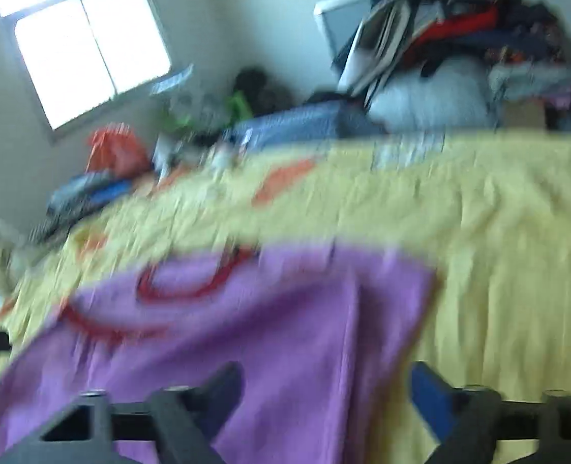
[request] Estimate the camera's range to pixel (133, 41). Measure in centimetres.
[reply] Close to 239.1 centimetres.
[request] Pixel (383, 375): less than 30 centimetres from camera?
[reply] Yes.
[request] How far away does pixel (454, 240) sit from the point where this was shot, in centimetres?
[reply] 28.3 centimetres, roughly.
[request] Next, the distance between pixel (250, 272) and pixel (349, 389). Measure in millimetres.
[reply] About 185 millimetres, straight-line.
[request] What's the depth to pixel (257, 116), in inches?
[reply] It's 106.5 inches away.
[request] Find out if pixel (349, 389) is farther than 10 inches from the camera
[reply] No.
